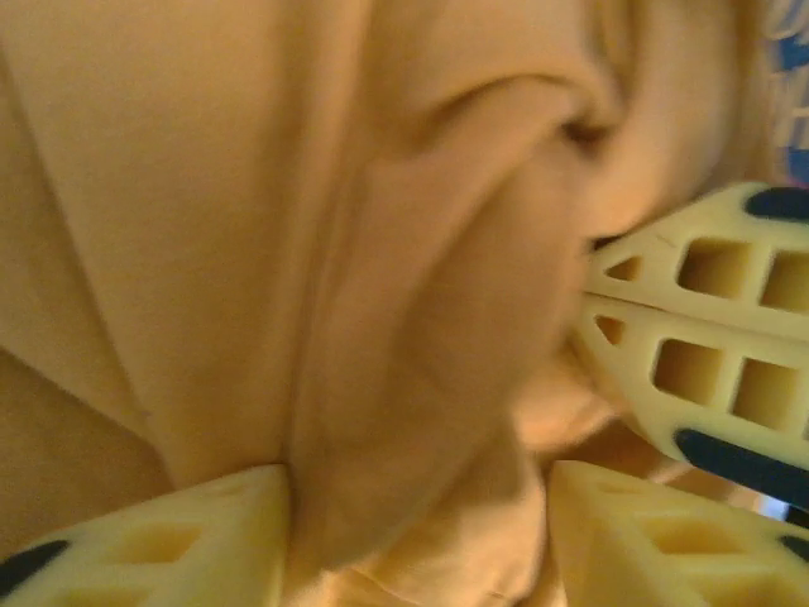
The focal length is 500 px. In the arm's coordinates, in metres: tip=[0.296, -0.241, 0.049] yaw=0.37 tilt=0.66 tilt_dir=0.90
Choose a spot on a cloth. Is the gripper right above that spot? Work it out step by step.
Cloth: at (298, 226)
Where the gripper would land: (417, 490)
Error right in the image ~ -0.020 m
Error up in the image ~ 0.048 m
Image right, in the arm's axes = (cos(yaw), sin(yaw)) = (cos(0.37), sin(0.37)) = (0.932, 0.362)
Image up, in the arm's axes = (-sin(yaw), cos(yaw)) = (-0.362, 0.932)
Move = error right * image right + error up * image up = -0.020 * (0.932, 0.362) + 0.048 * (-0.362, 0.932) = (-0.036, 0.037) m
Goal = tip + move = (0.296, -0.241) + (-0.036, 0.037) = (0.260, -0.204) m
Distance to move = sqrt((-0.036)**2 + 0.037**2) = 0.052 m
Lined up (within 0.02 m)? 0.052 >= 0.02, so no
